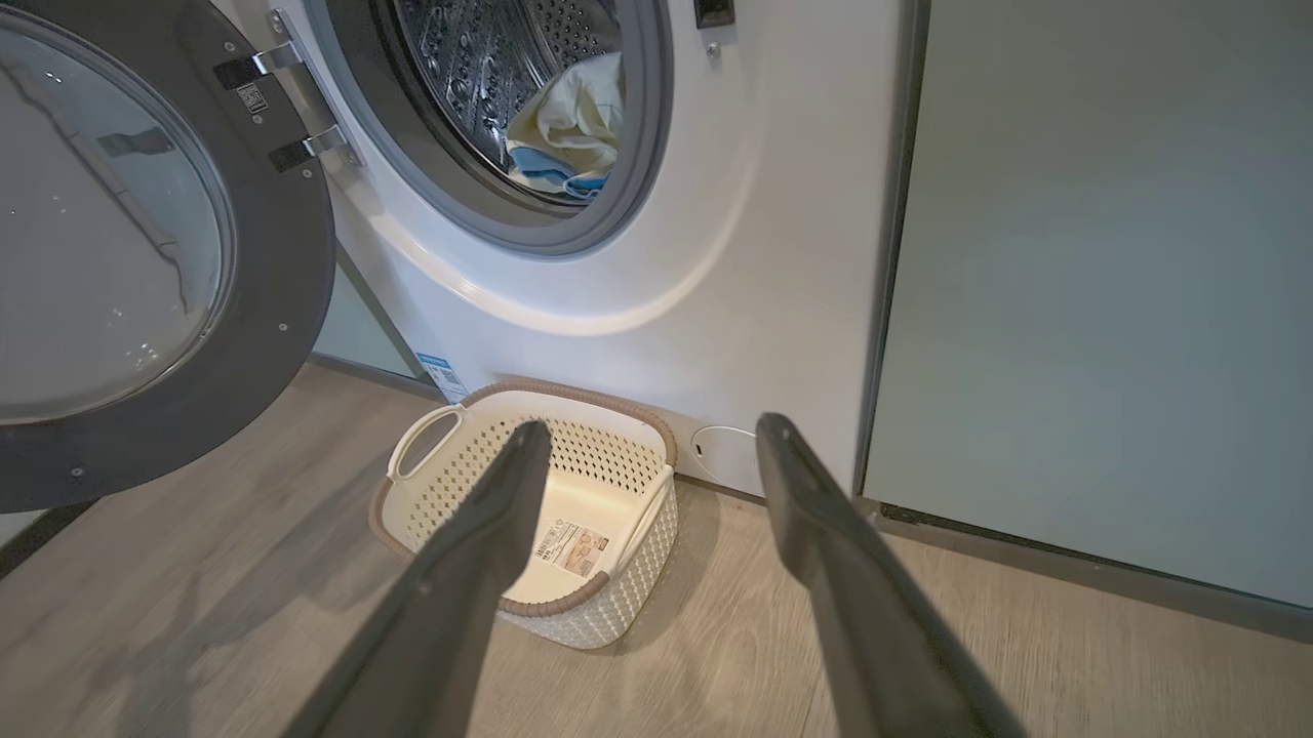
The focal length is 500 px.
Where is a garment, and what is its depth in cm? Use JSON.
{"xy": [562, 134], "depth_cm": 51.4}
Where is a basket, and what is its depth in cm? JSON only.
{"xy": [618, 447], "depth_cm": 56.1}
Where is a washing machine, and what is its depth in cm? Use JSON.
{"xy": [267, 129], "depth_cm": 41.7}
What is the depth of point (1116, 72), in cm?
19.2
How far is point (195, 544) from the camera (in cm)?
72.1
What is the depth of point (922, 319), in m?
0.31
